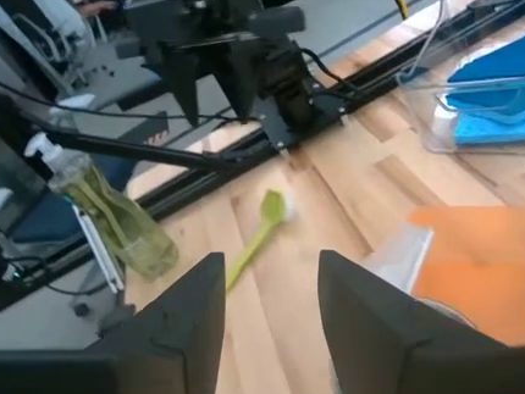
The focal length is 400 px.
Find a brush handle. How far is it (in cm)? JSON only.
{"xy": [266, 228], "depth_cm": 52.3}
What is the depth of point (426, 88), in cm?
49.5
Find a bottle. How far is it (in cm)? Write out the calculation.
Pixel: (136, 239)
Edge pixels: (33, 137), (167, 271)
Size in the image = sqrt((167 - 33)^2 + (271 - 137)^2) = 190 px
Physical size ≈ 25.0 cm
Depth = focal length * physical size / size in the image = 400 * 25.0 / 190 = 52.6 cm
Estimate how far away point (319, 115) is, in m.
0.627
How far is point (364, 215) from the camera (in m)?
0.475
